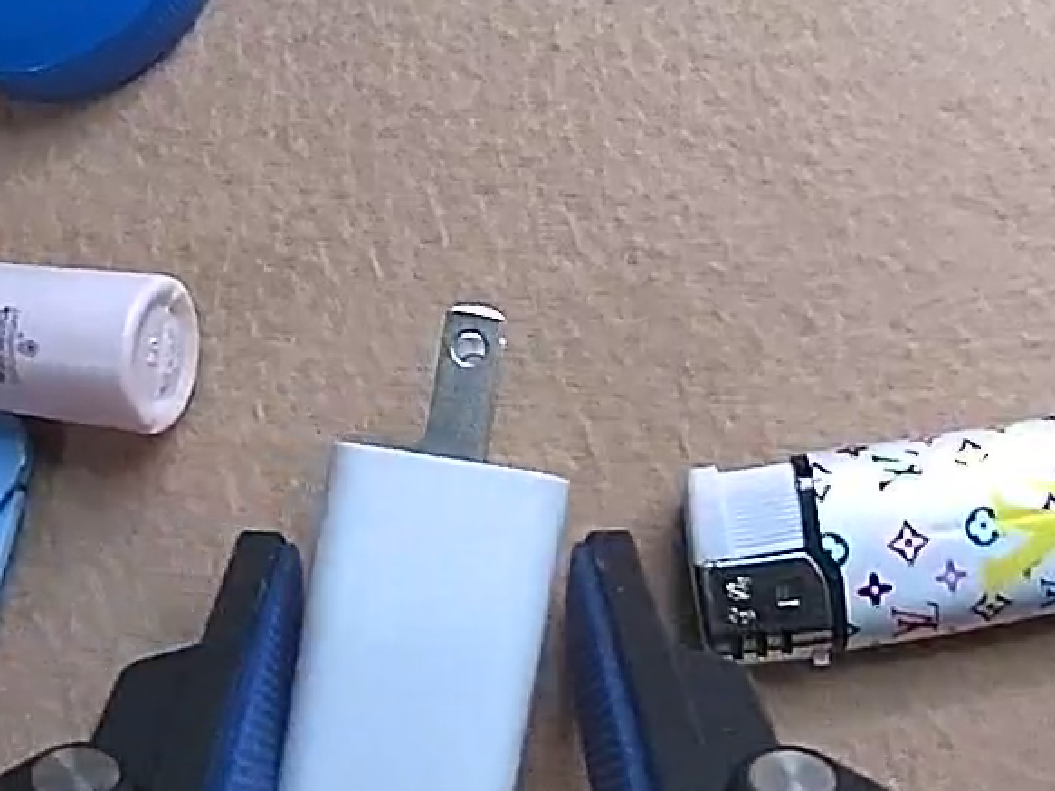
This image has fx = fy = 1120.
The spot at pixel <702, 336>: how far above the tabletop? It's 0 mm up.
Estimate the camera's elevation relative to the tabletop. The camera is at 138 mm.
